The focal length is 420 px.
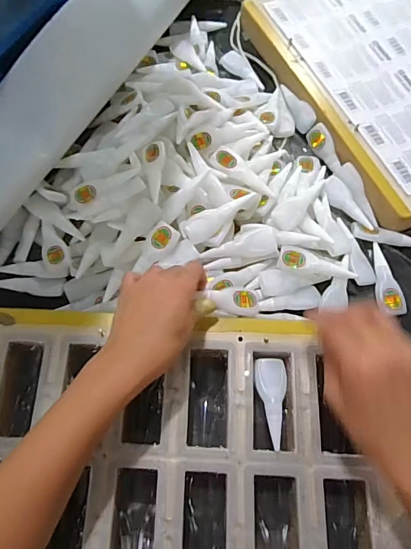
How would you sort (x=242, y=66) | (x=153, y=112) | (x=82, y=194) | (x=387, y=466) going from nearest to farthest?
1. (x=387, y=466)
2. (x=82, y=194)
3. (x=153, y=112)
4. (x=242, y=66)

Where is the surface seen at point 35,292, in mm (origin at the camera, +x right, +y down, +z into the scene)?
(-195, 21, 475)

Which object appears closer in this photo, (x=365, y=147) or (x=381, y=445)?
(x=381, y=445)

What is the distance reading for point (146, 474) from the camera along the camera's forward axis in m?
0.376

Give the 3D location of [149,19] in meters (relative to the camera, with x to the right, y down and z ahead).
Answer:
(-0.075, -0.337, 0.576)

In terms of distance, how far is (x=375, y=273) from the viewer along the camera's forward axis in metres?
0.495

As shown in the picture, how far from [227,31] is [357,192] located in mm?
336

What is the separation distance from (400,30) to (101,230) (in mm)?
504

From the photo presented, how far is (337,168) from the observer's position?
0.553 meters

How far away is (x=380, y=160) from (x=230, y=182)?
188mm

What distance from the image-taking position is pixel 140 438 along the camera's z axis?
38.7 cm

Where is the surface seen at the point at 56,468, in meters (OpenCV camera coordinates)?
(-0.104, 0.135, 0.285)

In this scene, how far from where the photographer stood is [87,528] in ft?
1.163

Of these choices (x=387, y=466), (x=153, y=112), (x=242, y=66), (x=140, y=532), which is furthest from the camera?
(x=242, y=66)

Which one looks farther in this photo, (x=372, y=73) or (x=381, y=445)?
(x=372, y=73)

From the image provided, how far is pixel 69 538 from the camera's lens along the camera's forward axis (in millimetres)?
353

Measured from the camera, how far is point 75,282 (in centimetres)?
48.0

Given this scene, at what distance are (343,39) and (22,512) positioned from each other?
26.51 inches

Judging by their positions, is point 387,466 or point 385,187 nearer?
point 387,466

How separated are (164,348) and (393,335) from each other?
0.182 m

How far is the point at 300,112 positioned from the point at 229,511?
0.491 meters

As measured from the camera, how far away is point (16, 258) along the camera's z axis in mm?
489

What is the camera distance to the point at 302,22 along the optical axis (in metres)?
0.629
